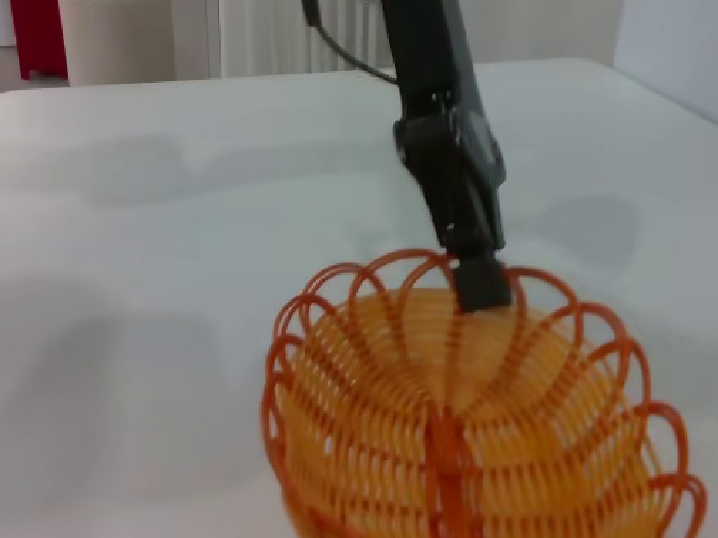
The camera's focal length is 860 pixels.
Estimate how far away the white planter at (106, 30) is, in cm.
239.5
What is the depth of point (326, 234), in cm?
54.8
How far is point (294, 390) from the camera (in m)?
0.342
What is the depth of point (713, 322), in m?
0.453
